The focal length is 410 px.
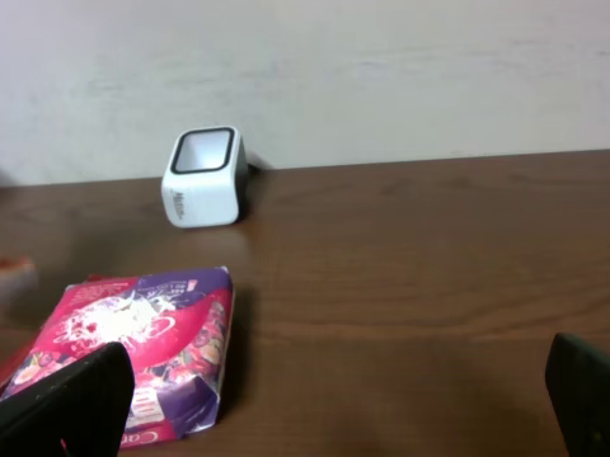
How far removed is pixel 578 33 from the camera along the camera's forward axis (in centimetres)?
47.0

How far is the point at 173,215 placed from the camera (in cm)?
49.2

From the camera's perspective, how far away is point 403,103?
54.5 centimetres

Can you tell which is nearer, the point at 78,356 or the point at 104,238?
the point at 78,356

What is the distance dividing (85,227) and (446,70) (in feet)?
1.66

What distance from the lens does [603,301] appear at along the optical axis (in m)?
0.31

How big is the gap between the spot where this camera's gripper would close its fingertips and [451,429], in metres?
0.19

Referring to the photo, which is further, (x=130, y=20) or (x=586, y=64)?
(x=130, y=20)

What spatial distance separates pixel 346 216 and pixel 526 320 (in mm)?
229

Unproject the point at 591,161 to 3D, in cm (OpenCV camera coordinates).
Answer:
(37.5, -8.7, 51.2)

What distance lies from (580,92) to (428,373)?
17.55 inches

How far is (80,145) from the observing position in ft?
2.13

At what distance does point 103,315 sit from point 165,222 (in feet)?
0.82

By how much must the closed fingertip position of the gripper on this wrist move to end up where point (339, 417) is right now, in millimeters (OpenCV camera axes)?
(17, 87, 169)

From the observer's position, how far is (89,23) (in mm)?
551

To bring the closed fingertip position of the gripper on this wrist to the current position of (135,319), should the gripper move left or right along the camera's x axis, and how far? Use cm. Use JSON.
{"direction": "left", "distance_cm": 11.8}

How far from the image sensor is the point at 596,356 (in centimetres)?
7.7

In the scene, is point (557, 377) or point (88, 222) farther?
point (88, 222)

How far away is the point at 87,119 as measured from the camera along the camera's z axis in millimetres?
624

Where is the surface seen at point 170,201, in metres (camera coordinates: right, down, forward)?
(-0.152, -0.031, 0.482)

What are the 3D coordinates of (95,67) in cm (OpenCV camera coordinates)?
(-28.6, -22.1, 58.1)

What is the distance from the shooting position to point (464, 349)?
0.961 ft

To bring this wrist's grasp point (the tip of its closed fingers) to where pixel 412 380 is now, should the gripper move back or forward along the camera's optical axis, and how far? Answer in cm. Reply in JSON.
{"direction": "forward", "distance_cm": 18.3}

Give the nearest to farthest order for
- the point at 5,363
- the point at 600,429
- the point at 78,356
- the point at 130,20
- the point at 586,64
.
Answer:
the point at 600,429, the point at 78,356, the point at 5,363, the point at 586,64, the point at 130,20

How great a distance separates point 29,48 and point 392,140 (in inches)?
20.08

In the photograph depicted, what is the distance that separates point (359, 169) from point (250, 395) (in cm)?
37.5

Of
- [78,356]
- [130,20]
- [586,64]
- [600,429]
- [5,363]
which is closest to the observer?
[600,429]
